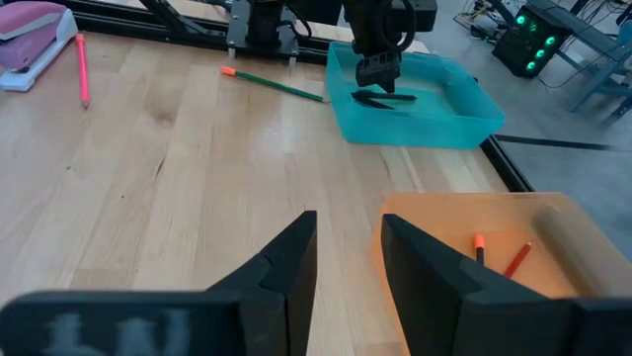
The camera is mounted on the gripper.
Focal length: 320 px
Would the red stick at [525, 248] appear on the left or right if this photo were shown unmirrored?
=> right
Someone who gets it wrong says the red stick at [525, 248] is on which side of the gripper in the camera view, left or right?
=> left
